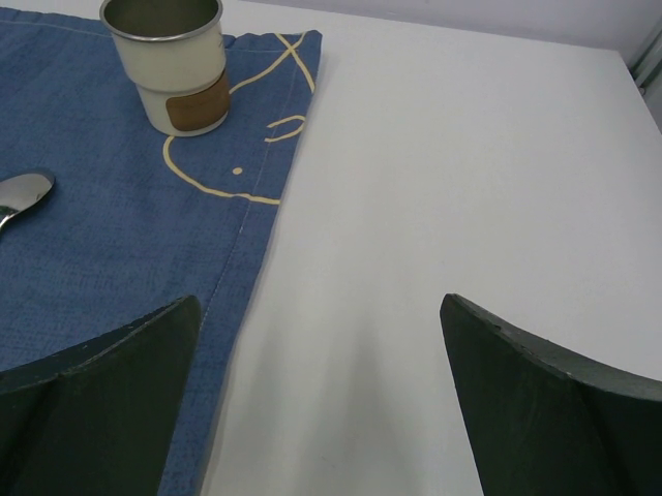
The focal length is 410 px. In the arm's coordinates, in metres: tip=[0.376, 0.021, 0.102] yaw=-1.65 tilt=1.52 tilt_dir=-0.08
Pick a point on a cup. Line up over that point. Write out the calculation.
Cup: at (169, 40)
Spot straight below the gripper: (312, 384)
Offset right in the picture ≈ -0.097 m
Offset up in the picture ≈ 0.181 m
Picture right, in the arm's axes = (cos(yaw), sin(yaw)) = (cos(-1.65), sin(-1.65)) = (-0.079, -0.997)
Picture up, in the arm's axes = (-sin(yaw), cos(yaw)) = (0.997, -0.079)
Move = offset right × picture right + offset up × picture up = -0.097 × (-0.079, -0.997) + 0.181 × (0.997, -0.079) = (0.188, 0.082) m
Target = tip + move = (0.376, 0.021) + (0.188, 0.082) = (0.564, 0.103) m
Length of the move = √(0.188² + 0.082²) = 0.205 m
Lined up to begin with (within 0.02 m)? 0.205 ≥ 0.02, so no
